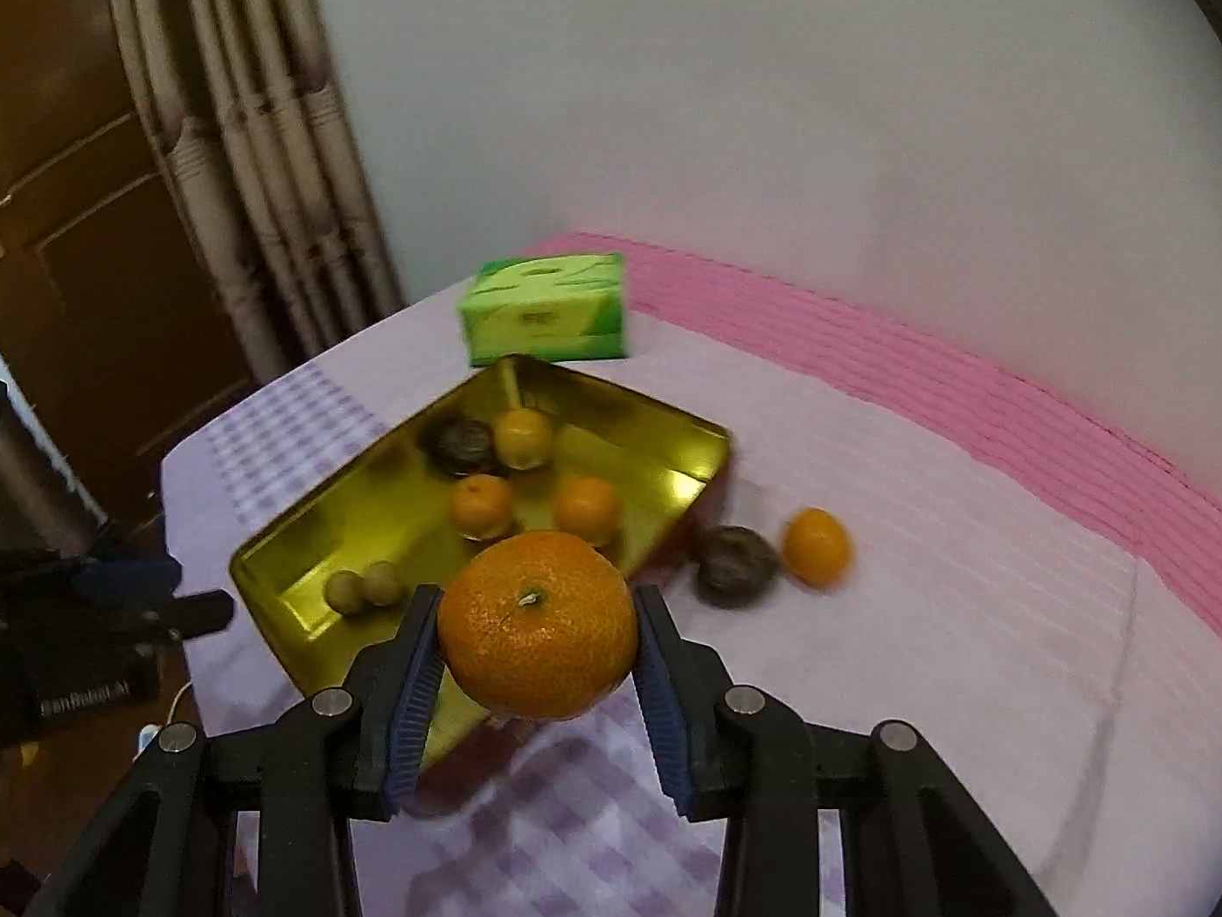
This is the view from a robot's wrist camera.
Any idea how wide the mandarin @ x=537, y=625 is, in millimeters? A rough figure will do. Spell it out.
thirty-eight millimetres
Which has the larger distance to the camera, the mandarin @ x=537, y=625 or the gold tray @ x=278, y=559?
the gold tray
